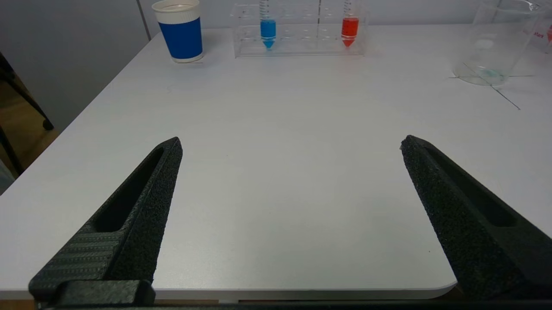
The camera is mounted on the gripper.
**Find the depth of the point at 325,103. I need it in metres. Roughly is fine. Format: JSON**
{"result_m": 0.40}

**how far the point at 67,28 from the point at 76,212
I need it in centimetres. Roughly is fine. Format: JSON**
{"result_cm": 70}

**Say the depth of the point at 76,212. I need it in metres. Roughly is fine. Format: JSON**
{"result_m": 0.27}

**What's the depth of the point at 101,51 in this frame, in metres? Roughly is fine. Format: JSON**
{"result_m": 0.78}

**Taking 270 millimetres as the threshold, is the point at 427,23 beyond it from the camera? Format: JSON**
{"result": true}

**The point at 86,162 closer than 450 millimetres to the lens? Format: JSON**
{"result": true}

